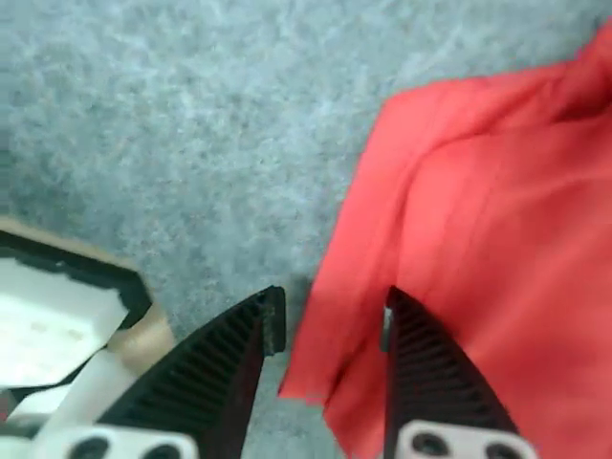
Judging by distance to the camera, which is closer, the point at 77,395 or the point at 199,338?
the point at 199,338

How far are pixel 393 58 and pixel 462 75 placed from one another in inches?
0.62

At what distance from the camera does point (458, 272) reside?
0.387ft

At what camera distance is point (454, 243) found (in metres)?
0.12

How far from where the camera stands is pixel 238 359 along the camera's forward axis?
0.321 ft

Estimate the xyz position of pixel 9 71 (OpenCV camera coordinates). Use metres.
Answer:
(-0.075, -0.039, 0.105)

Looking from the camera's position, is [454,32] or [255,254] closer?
[454,32]

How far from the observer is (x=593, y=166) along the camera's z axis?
0.320 feet

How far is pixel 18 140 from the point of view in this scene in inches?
4.46

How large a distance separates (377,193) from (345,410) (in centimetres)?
7.0

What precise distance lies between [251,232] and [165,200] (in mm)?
25

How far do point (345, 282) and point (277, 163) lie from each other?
0.04m

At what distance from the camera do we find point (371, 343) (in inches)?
5.13

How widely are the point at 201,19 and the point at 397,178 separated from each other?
58 millimetres

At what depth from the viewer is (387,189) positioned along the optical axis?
110 millimetres

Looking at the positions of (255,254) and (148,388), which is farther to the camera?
(255,254)

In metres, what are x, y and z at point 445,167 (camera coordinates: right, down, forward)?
(0.032, -0.015, 0.105)

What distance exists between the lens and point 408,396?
8.5 cm

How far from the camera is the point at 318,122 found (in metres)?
0.10

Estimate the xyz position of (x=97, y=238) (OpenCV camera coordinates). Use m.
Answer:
(-0.063, 0.003, 0.125)

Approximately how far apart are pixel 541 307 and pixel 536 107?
0.170ft
